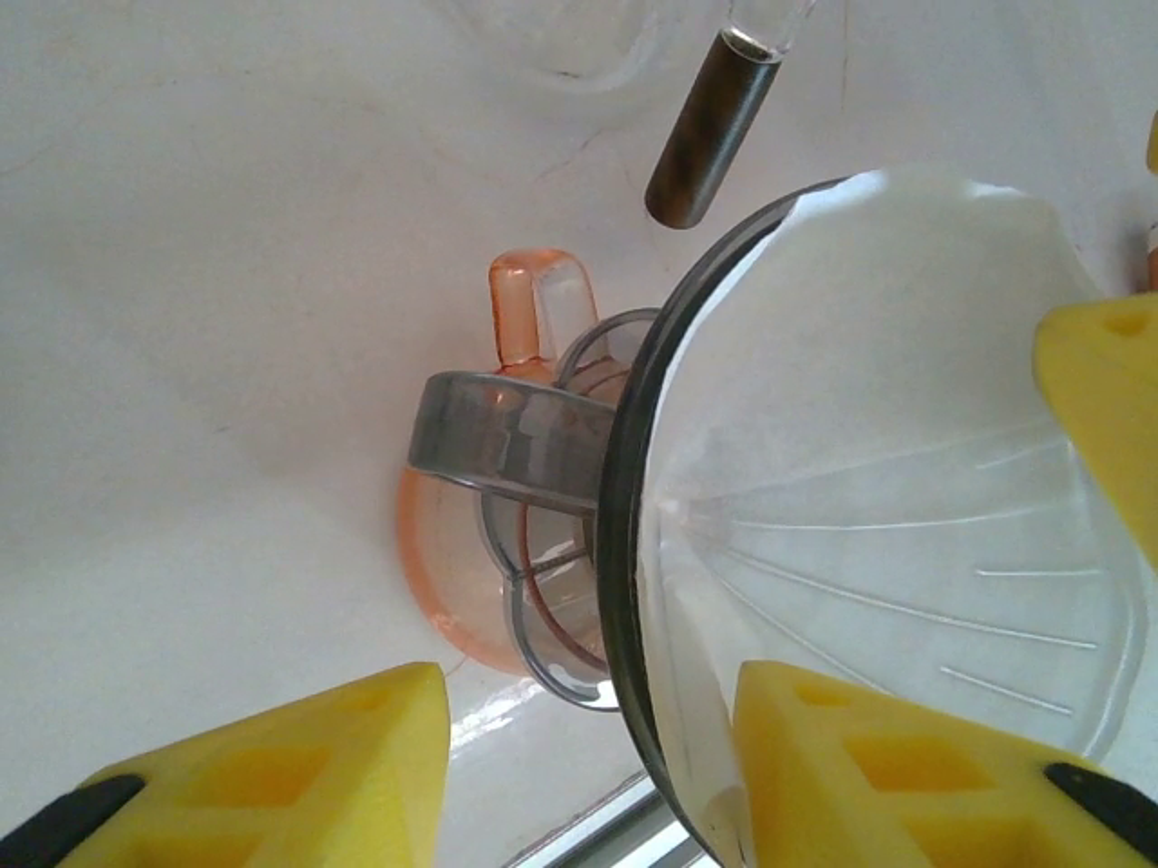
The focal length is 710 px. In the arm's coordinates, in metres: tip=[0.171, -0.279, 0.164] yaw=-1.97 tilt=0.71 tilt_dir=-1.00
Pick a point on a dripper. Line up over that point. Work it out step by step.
Dripper: pixel (630, 543)
Where the gripper would land: (591, 697)
Offset right in the picture ~ -0.002 m
Offset up in the picture ~ 0.020 m
Picture right, in the arm's axes = (cos(yaw), sin(yaw)) = (cos(-1.97), sin(-1.97)) = (-0.389, -0.921)
Picture up, in the arm's axes = (-sin(yaw), cos(yaw)) = (0.921, -0.389)
Move = offset right * picture right + offset up * picture up = -0.002 * (-0.389, -0.921) + 0.020 * (0.921, -0.389) = (0.019, -0.006) m
Goal = tip + move = (0.171, -0.279) + (0.019, -0.006) = (0.190, -0.285) m
Distance to move = sqrt(0.019**2 + (-0.006)**2) = 0.01992 m
Lined up to begin with (within 0.02 m)? 0.01992 < 0.02, so yes
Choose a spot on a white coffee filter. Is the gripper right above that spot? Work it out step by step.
White coffee filter: pixel (887, 308)
Where the gripper would land: (591, 697)
Offset right in the picture ~ 0.047 m
Offset up in the picture ~ 0.056 m
Picture right, in the arm's axes = (cos(yaw), sin(yaw)) = (cos(-1.97), sin(-1.97)) = (-0.389, -0.921)
Picture up, in the arm's axes = (-sin(yaw), cos(yaw)) = (0.921, -0.389)
Move = offset right * picture right + offset up * picture up = 0.047 * (-0.389, -0.921) + 0.056 * (0.921, -0.389) = (0.033, -0.065) m
Goal = tip + move = (0.171, -0.279) + (0.033, -0.065) = (0.204, -0.344) m
Distance to move = sqrt(0.033**2 + (-0.065)**2) = 0.073 m
Lined up (within 0.02 m)? 0.073 >= 0.02, so no
